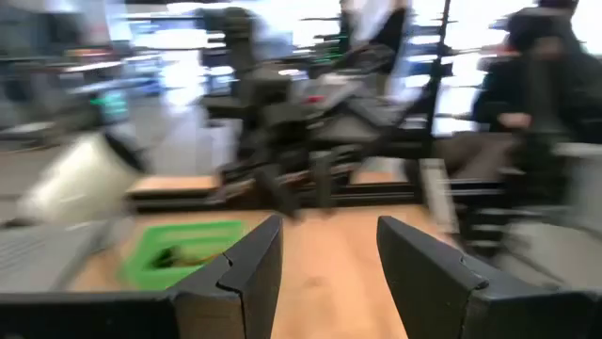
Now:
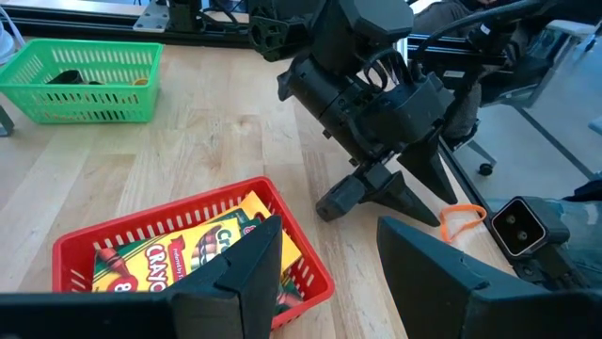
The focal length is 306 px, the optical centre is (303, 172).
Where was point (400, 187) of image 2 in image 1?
out of view
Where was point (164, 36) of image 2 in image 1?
[234, 205]
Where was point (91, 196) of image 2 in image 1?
out of view
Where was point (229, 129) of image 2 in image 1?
[300, 294]
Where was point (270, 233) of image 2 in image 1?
on the gripper
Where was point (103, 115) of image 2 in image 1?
hidden
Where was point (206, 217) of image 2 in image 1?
out of view
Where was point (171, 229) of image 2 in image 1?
out of view
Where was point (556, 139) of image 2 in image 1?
out of view
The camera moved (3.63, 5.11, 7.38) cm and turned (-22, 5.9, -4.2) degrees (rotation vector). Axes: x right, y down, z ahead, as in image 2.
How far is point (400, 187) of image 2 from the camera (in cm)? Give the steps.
Match in image 1: out of view, so can't triangulate
Estimated depth ≈ 29.2 cm
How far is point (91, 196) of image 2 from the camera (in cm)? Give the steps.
Match in image 1: out of view, so can't triangulate
Estimated depth ≈ 28.9 cm
